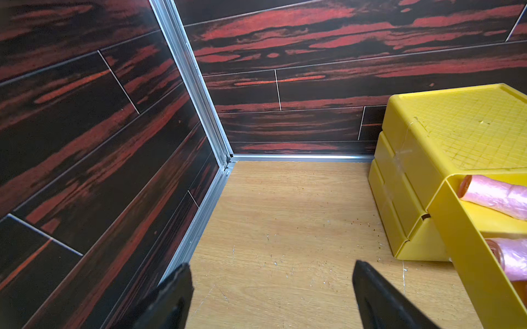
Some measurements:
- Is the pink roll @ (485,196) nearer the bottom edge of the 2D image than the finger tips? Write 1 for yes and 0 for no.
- 0.
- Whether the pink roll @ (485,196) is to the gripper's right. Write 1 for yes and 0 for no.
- 1
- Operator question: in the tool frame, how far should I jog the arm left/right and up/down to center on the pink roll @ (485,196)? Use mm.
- Right by 268 millimeters / down by 47 millimeters.
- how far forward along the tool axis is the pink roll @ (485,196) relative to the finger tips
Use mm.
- 126 millimeters.
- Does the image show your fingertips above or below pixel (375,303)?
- Above.
